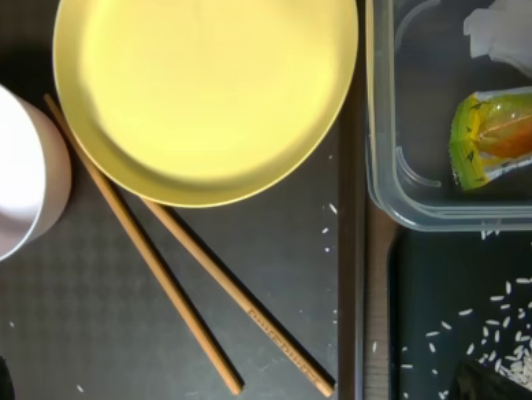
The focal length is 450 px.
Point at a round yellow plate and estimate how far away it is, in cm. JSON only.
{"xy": [203, 73], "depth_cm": 27.6}
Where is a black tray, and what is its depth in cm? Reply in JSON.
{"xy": [96, 334], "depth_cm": 32.2}
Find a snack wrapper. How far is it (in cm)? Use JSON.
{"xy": [519, 125], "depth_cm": 21.8}
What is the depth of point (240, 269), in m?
0.287
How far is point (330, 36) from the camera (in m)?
0.250
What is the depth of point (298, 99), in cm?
26.2
